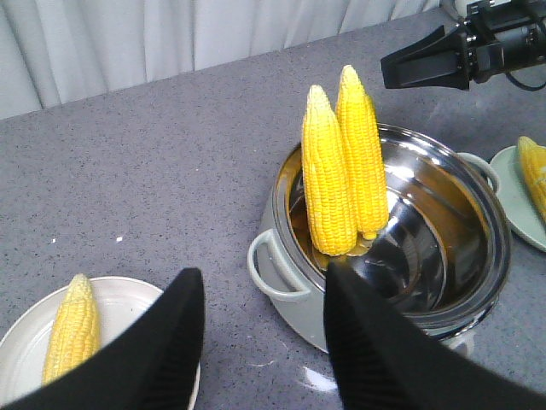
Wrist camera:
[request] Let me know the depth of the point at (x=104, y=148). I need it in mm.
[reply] The camera is 578mm from the point at (x=104, y=148).
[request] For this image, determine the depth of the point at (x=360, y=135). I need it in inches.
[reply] 17.0in from the camera.
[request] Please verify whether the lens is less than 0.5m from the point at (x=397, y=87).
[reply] yes
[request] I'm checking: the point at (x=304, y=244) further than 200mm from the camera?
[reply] yes
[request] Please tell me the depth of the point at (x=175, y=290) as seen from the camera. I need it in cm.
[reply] About 9.9cm from the camera.
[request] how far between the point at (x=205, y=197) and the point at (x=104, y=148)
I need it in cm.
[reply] My estimate is 16.0cm.
